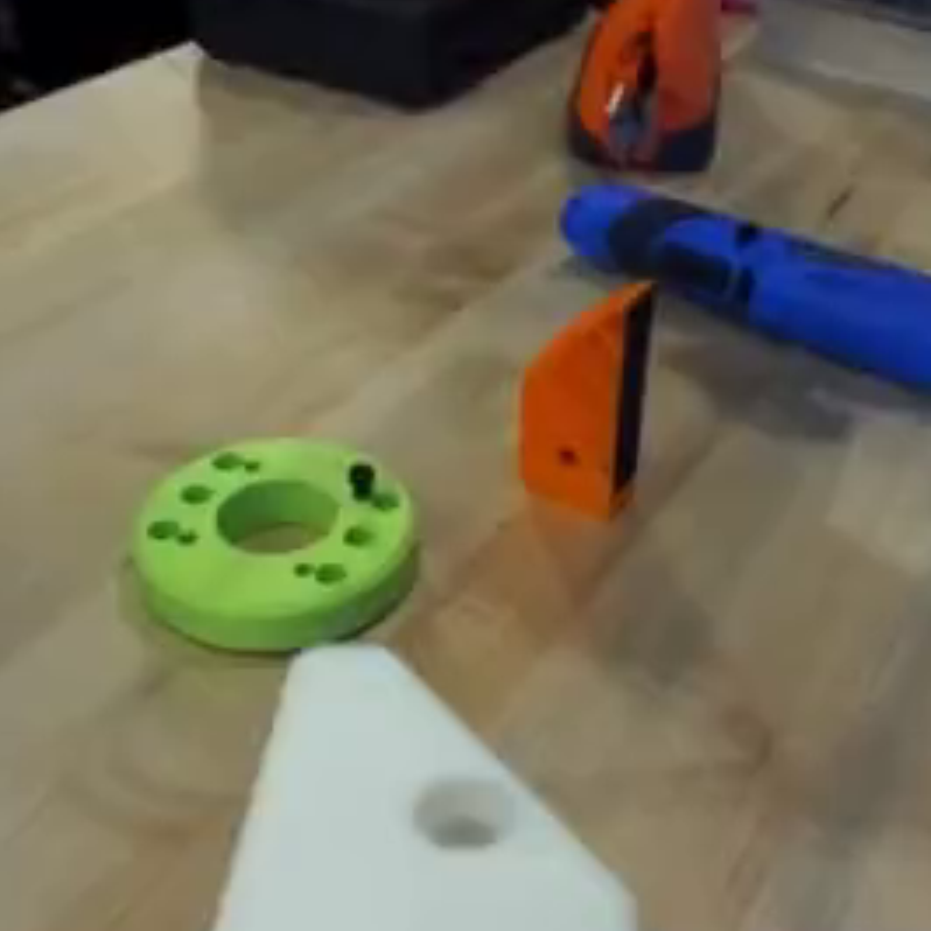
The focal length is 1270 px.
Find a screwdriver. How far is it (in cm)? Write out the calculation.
Location: (883, 316)
Edges: (784, 338), (817, 241)
Apparent size = √((817 - 784)² + (338 - 241)²) = 102 px
Actual size ≈ 4.3 cm
Distance = focal length × actual size / apparent size = 1270 × 4.3 / 102 = 53.5 cm
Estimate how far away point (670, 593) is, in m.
0.427
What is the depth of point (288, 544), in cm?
42.6
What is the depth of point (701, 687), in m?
0.393
